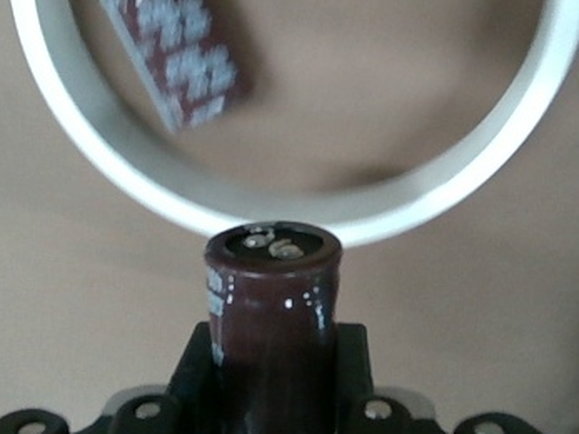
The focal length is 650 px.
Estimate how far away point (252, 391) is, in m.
0.135
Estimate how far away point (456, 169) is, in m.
0.188
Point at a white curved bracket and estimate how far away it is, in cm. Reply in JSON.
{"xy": [134, 157], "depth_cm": 20.8}
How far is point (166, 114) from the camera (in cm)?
19.1
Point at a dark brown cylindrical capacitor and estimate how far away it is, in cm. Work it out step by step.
Pixel: (271, 272)
Edge pixels: (219, 375), (332, 375)
Size in pixels = 332 - 219 = 113 px
Actual size ≈ 2.4 cm
Depth = focal length * actual size / size in pixels = 650 * 2.4 / 113 = 13.8 cm
